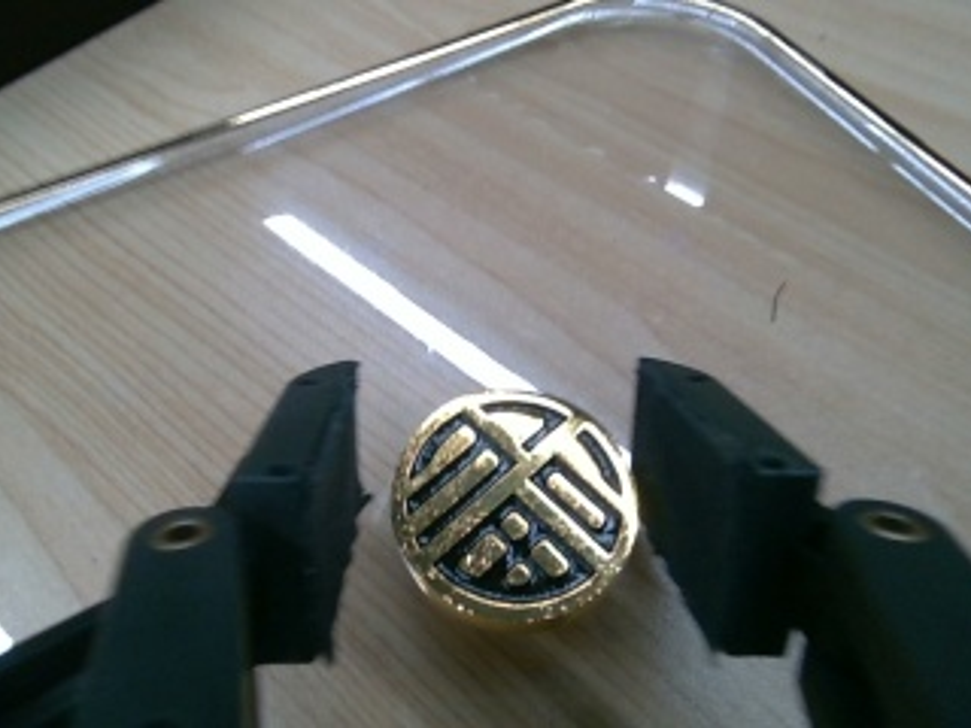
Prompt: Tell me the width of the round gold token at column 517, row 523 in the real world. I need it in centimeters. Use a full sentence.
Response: The round gold token at column 517, row 523 measures 3.4 centimeters across.

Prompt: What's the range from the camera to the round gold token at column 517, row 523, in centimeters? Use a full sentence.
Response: Seen from the camera, the round gold token at column 517, row 523 lies at a depth of 9.2 centimeters.

